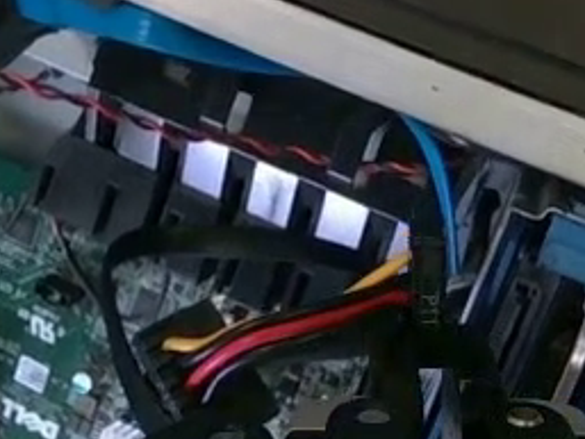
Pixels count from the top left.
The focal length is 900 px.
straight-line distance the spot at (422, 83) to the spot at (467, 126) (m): 0.011
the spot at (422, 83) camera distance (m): 0.156
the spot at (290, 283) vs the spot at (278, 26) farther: spot at (290, 283)
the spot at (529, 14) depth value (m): 0.147
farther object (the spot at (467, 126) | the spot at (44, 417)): spot at (44, 417)
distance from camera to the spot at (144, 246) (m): 0.263
